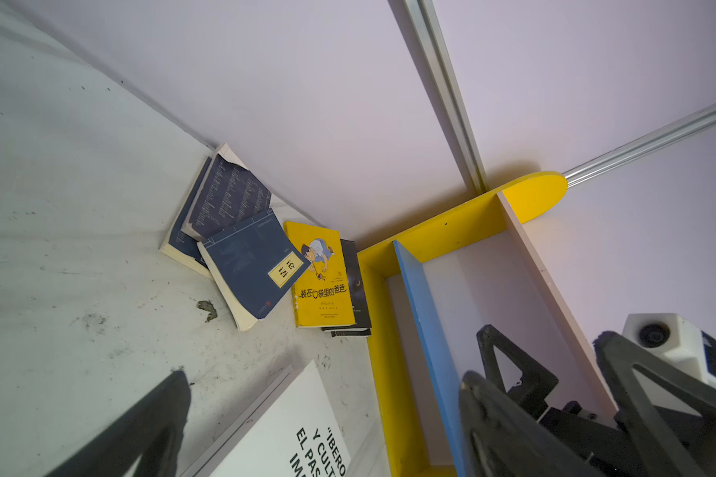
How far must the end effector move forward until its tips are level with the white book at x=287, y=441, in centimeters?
roughly 12.8 cm
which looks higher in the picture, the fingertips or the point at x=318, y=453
the fingertips
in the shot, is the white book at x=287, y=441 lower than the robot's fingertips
yes
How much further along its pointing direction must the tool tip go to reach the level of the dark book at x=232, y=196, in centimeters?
roughly 37.3 cm
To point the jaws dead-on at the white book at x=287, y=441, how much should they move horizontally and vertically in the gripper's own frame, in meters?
left by 0.046 m, then down by 0.273 m
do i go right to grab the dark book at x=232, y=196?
no
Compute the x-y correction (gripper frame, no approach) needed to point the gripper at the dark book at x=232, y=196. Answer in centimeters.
left by 15.4 cm, then down by 6.1 cm
